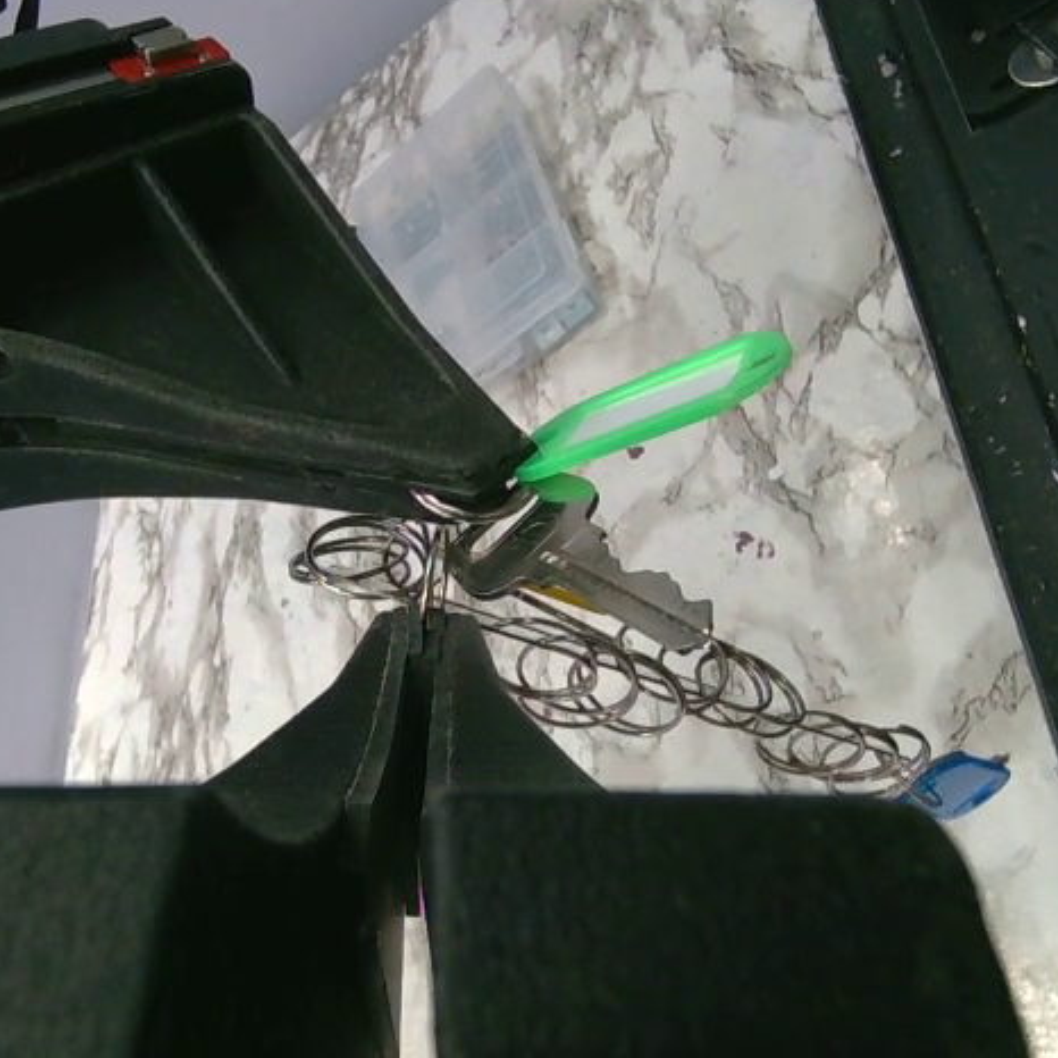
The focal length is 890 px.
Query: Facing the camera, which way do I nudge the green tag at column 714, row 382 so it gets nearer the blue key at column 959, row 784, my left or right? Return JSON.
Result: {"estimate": "left"}
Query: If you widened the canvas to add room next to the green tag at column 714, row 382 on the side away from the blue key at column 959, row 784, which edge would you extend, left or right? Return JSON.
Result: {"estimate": "left"}
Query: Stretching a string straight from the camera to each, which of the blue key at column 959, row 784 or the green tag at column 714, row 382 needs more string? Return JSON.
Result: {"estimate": "the blue key"}
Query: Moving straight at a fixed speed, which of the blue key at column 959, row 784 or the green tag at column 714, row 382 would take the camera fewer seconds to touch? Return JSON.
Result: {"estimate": "the green tag"}
